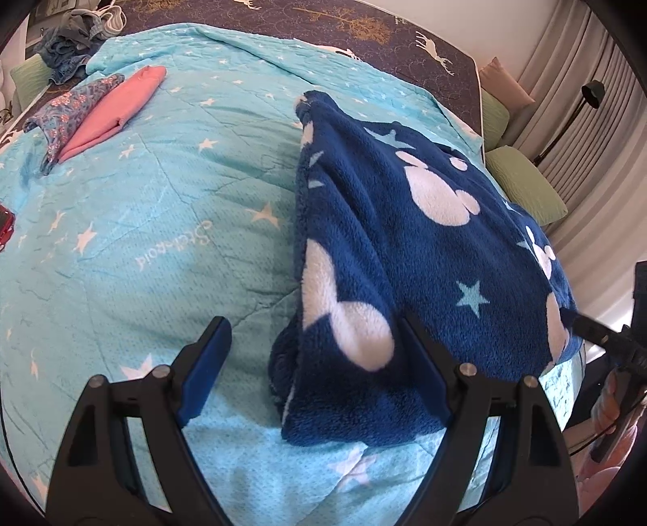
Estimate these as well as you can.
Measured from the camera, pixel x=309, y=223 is 11 cm away.
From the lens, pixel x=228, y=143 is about 21 cm away.
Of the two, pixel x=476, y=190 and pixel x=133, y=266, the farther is pixel x=476, y=190.
